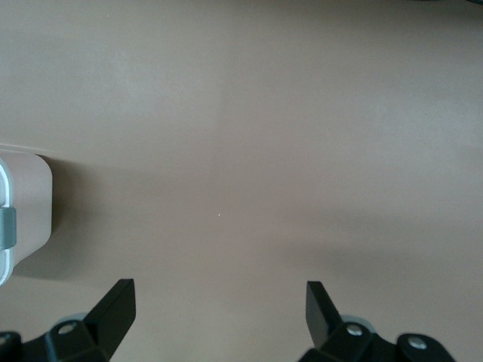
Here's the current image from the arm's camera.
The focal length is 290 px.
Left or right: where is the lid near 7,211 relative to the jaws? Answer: Left for the lid near 7,211.
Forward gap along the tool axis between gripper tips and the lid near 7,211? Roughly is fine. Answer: 27 cm in the pointing direction.
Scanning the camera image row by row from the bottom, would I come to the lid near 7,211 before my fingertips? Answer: No.
